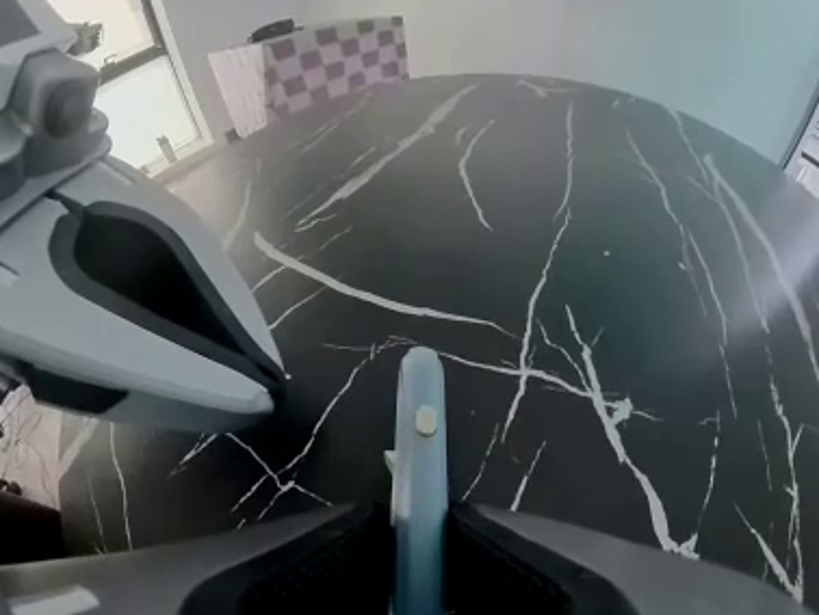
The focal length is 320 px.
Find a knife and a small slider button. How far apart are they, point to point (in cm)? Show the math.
Knife: at (417, 494), depth ≈ 10.2 cm
Small slider button: at (427, 419), depth ≈ 11.1 cm
Offset across the image ≈ 2.4 cm
Depth offset = 11.1 - 10.2 = 0.9 cm
Straight-line distance = sqrt(offset across the image^2 + depth offset^2) = sqrt(2.4^2 + 0.9^2) = 2.6 cm
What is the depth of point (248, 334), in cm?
11.2
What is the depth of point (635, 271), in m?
0.174
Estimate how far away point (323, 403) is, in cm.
14.0
